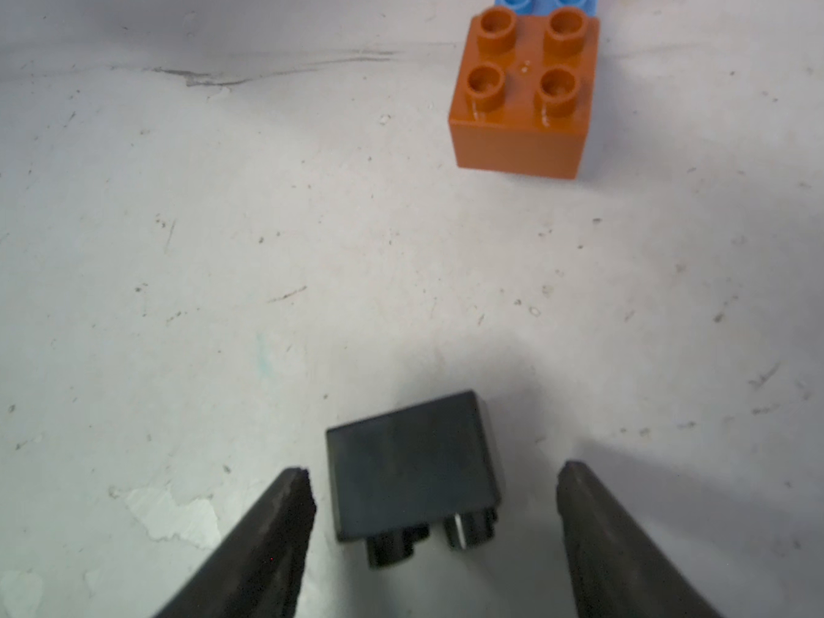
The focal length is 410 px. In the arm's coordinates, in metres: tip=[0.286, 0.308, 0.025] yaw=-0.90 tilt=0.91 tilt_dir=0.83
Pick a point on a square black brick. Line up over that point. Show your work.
Square black brick: pixel (413, 467)
Where the gripper would land: (432, 488)
Error right in the picture ≈ 0.000 m
Error up in the picture ≈ 0.004 m
Picture right, in the arm's axes = (cos(yaw), sin(yaw)) = (cos(-0.90), sin(-0.90)) = (0.622, -0.783)
Picture up, in the arm's axes = (-sin(yaw), cos(yaw)) = (0.783, 0.622)
Move = error right × picture right + error up × picture up = 0.000 × (0.622, -0.783) + 0.004 × (0.783, 0.622) = (0.003, 0.002) m
New position = tip + move = (0.286, 0.308) + (0.003, 0.002) = (0.289, 0.310) m
Length of the move = √(0.003² + 0.002²) = 0.004 m
Lined up already (within 0.02 m)? 0.004 < 0.02, so yes
